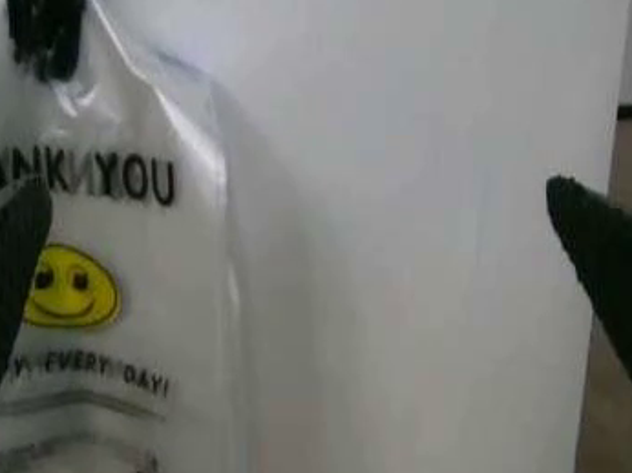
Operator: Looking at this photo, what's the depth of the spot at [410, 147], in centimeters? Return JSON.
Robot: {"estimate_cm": 56.5}
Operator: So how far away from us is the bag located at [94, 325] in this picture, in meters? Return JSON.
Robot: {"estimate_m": 0.526}
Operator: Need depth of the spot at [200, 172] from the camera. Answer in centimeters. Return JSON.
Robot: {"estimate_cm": 46.1}
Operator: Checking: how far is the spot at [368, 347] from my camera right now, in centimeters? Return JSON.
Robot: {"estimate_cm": 60.9}
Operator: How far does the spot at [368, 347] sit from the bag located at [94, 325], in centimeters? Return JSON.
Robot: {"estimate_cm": 26.7}
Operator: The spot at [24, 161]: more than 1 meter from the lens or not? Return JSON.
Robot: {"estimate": false}
